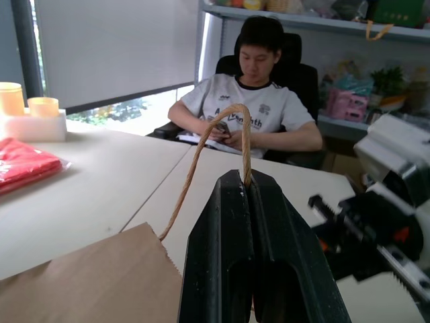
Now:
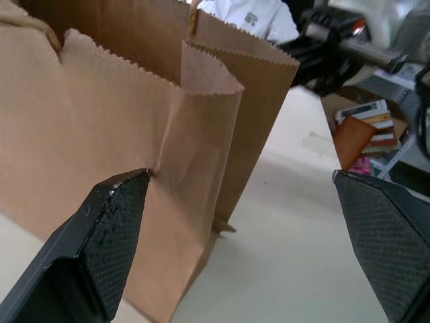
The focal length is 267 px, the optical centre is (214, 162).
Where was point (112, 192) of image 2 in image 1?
on the gripper
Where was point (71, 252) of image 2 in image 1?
on the gripper
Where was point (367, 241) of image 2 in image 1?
on the gripper
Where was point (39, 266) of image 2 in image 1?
on the gripper
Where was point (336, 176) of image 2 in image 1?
on the gripper
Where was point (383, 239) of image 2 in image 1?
on the gripper
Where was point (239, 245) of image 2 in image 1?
out of view
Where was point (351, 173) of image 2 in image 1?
on the gripper
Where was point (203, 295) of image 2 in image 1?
out of view
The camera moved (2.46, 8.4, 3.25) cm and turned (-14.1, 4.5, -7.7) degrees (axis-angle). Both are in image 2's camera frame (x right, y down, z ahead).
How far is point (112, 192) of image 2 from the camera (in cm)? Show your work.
In image 1: it moves with the camera, so can't triangulate
Depth by eye ≈ 7.1 cm
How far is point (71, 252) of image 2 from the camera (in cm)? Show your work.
In image 1: it moves with the camera, so can't triangulate
Depth by eye ≈ 5.6 cm
